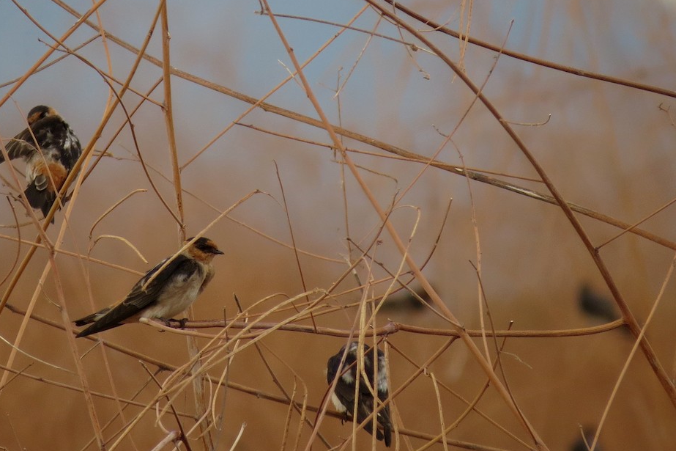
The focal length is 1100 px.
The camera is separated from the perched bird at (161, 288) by 835 mm.
